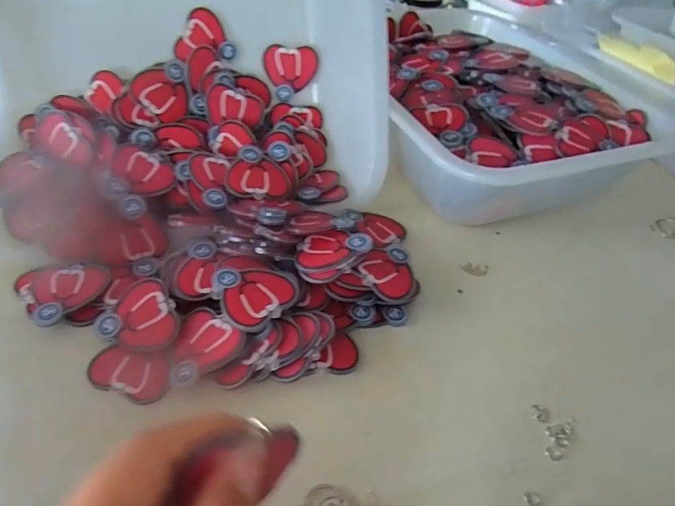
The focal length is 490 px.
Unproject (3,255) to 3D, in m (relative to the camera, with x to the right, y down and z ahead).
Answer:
(-0.243, 0.002, 0.336)

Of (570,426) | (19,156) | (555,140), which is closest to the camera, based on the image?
(570,426)

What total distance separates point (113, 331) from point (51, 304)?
0.050 meters

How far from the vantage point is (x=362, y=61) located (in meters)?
0.400

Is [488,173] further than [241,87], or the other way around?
[241,87]

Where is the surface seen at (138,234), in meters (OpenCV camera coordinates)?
(-0.151, -0.014, 0.357)

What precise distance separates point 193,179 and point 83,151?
9.0cm

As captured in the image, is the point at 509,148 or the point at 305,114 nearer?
the point at 509,148

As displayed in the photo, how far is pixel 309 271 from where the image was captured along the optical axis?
0.338m

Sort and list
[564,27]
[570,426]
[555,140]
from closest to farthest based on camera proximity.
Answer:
[570,426]
[555,140]
[564,27]

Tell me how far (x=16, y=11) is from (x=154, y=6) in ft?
0.399

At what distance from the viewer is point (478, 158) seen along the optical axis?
40.2 centimetres

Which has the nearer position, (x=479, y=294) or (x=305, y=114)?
(x=479, y=294)

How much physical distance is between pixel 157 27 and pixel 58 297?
0.924 feet

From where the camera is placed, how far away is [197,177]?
0.376 m

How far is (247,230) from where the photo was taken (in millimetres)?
352

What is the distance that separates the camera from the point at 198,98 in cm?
41.1

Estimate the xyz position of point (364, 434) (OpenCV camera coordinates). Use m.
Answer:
(0.015, 0.107, 0.288)

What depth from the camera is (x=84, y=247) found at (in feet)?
1.155

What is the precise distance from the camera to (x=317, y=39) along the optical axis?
0.436 meters

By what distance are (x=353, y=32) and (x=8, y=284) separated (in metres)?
0.324

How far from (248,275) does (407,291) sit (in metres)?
0.111

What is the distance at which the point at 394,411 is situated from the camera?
0.298m
